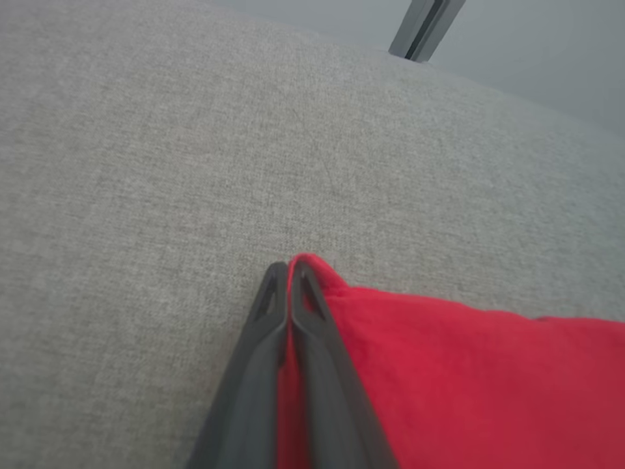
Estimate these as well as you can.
how far away is the point at (514, 425) from the camera in this shot
I need it in cm. Just the number.
Answer:
9.7
please estimate depth for the point at (575, 21)
I need it in cm. Just the number.
Answer:
45.8
How far does the camera sit from the point at (446, 345) in cm? Just the number.
Answer:
11.1
